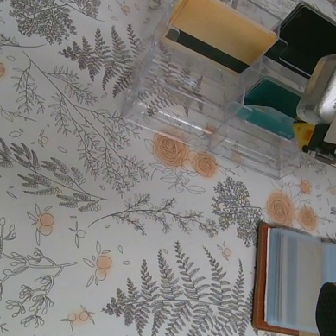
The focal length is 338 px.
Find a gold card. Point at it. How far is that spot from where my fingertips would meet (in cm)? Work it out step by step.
Where the fingertips would meet: pixel (152, 300), depth ≈ 9.4 cm
Gold card: pixel (221, 31), depth ≈ 29.1 cm
Ahead = object depth − fingertip depth = 29.1 − 9.4 = 19.7 cm
Right of the fingertips ≈ 6.3 cm
Down from the fingertips ≈ -16.0 cm
Straight-line distance = √(ahead² + right² + down²) = √(19.7² + 6.3² + (-16.0)²) = 26.1 cm
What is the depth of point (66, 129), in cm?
29.4
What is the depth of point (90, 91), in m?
0.315
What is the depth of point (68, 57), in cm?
31.4
